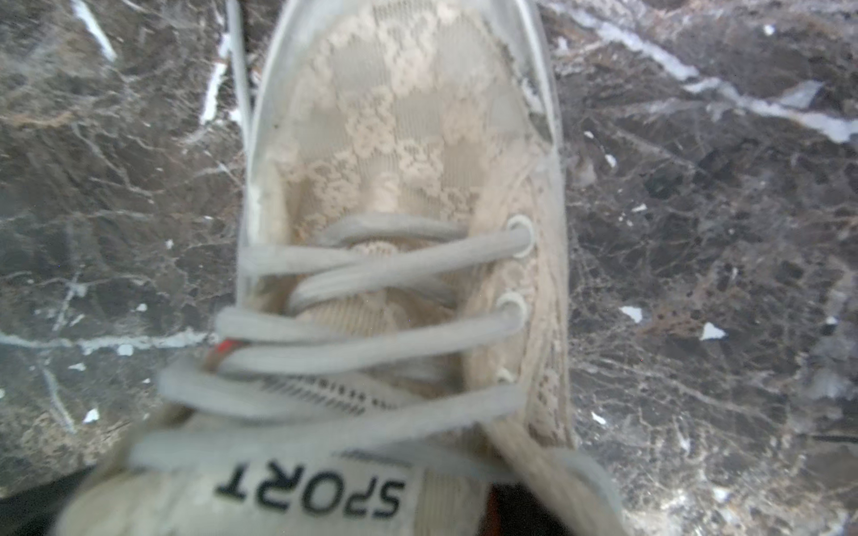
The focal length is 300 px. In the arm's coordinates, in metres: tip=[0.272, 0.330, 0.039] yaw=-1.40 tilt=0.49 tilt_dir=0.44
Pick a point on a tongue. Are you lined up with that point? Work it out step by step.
Tongue: pixel (305, 492)
Going straight down, the gripper lands at: (436, 407)
Error right in the picture: about -0.012 m
Error up in the picture: about 0.019 m, ignoring height (the point only appears below the landing spot because of the viewpoint)
Picture right, in the arm's axes = (cos(yaw), sin(yaw)) = (cos(-1.40), sin(-1.40)) = (0.170, -0.985)
Picture up, in the arm's axes = (-sin(yaw), cos(yaw)) = (0.985, 0.170)
Move = error right * picture right + error up * picture up = -0.012 * (0.170, -0.985) + 0.019 * (0.985, 0.170) = (0.017, 0.015) m
Target = tip + move = (0.272, 0.330) + (0.017, 0.015) = (0.289, 0.345) m
Length of the move = sqrt(0.017^2 + 0.015^2) = 0.023 m
Lined up (within 0.02 m)? 0.023 >= 0.02, so no
